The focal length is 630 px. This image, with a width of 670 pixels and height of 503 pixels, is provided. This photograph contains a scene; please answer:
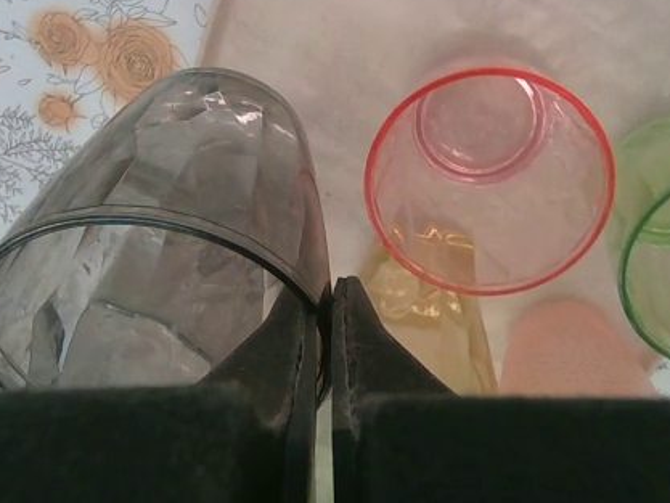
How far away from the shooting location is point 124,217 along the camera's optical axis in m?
0.12

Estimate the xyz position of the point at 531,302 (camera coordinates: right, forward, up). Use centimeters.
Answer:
(10.3, 33.3, -2.7)

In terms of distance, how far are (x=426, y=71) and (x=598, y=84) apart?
0.252 feet

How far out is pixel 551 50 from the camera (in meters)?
0.27

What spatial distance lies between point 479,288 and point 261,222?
8.33 inches

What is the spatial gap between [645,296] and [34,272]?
286mm

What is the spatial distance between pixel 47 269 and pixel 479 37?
0.21 m

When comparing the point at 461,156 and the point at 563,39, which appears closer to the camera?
the point at 563,39

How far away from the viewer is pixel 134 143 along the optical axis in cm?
14.6

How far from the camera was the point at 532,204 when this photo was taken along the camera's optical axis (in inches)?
12.12

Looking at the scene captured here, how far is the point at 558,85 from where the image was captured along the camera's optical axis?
28.0cm

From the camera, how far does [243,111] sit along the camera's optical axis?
17.5cm

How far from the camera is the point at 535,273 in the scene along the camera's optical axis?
325 millimetres

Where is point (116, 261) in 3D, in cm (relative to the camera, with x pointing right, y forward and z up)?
(-5.7, 16.6, -0.2)

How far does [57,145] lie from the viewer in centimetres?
34.5

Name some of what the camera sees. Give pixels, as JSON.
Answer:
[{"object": "smoky grey glass", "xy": [142, 240]}, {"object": "pink glass", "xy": [487, 184]}, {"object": "orange glass", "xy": [423, 304]}]

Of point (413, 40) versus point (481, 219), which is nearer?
point (413, 40)

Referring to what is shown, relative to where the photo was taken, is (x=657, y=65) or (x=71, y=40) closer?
(x=657, y=65)
